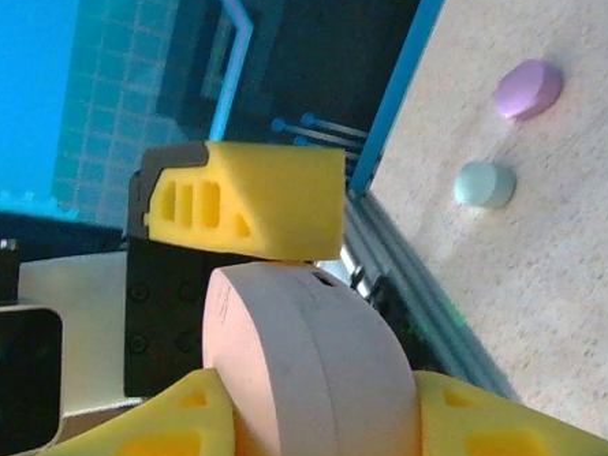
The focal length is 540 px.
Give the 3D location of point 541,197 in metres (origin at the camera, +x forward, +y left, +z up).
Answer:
(0.428, -0.194, 0.025)

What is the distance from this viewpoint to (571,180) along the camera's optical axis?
402 millimetres

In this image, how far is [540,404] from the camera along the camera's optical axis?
397 millimetres

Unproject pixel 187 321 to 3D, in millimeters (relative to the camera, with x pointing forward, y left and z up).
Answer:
(174, 37, -30)

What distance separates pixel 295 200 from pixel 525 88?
384mm

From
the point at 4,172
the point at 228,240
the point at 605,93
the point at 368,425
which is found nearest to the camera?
the point at 368,425

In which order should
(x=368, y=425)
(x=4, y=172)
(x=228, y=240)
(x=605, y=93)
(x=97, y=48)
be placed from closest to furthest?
(x=368, y=425), (x=228, y=240), (x=605, y=93), (x=97, y=48), (x=4, y=172)

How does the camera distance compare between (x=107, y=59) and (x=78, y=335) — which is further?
(x=107, y=59)

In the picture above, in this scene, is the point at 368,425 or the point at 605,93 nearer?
the point at 368,425

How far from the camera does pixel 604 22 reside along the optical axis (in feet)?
1.295

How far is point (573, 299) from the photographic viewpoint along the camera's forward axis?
384 mm

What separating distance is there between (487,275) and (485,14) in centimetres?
27.7

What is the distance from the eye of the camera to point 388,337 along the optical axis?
0.086 metres

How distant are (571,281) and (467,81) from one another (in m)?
0.258

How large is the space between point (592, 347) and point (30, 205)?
0.699m

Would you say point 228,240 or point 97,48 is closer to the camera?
point 228,240

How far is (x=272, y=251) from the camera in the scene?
0.112 meters

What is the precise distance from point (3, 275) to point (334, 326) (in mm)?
119

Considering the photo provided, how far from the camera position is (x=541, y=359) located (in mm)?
402

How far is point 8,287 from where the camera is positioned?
159 mm

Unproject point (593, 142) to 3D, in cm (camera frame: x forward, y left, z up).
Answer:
(38.8, -21.6, 6.4)

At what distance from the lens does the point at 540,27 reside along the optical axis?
46.3cm

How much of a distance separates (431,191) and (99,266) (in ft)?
1.511
